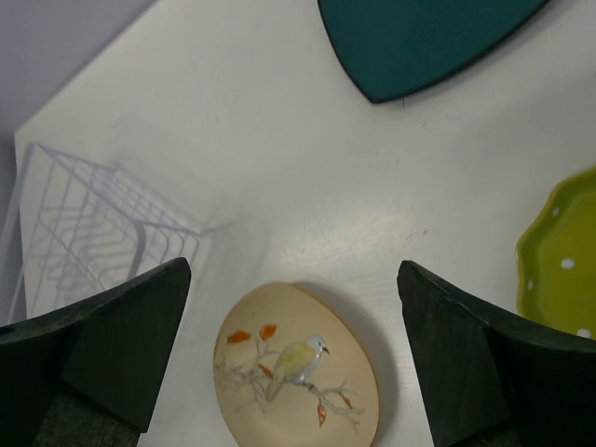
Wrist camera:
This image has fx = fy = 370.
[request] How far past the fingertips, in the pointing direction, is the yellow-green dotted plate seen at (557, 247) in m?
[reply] About 0.078 metres, forward only.
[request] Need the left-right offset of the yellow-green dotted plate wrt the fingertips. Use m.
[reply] Estimate: 0.192 metres right.
